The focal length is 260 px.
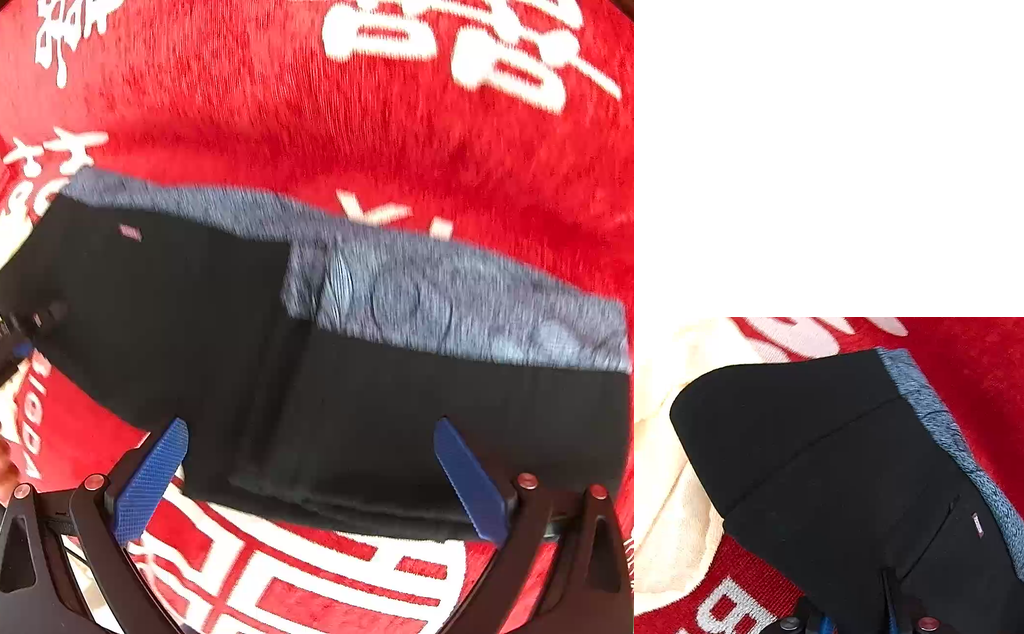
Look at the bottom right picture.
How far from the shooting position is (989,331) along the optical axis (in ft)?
0.590

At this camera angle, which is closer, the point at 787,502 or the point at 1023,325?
the point at 787,502

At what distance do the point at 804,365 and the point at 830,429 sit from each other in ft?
0.148

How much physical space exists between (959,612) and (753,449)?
15.9 cm

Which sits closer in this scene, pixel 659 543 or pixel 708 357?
pixel 659 543

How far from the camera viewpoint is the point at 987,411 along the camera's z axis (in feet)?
0.716

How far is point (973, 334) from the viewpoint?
19.2cm

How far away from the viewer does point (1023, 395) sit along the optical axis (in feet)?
0.612

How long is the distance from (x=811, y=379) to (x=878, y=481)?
0.229ft

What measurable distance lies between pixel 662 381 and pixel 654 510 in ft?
0.305

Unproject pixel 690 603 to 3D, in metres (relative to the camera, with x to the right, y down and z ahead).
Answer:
(-0.079, 0.066, 0.113)

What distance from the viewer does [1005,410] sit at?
20.5 cm

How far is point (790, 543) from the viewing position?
0.103m

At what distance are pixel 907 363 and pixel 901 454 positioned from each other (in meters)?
0.085

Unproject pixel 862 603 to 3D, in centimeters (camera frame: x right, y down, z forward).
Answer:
(1.3, 5.4, 9.8)

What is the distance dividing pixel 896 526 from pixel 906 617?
0.203ft

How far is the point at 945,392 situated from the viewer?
0.240 metres

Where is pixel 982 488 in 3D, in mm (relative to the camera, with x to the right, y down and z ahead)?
(121, 8, 176)

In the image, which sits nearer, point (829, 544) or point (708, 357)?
point (829, 544)

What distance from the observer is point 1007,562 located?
16.8cm

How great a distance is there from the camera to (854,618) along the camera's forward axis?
9.1cm
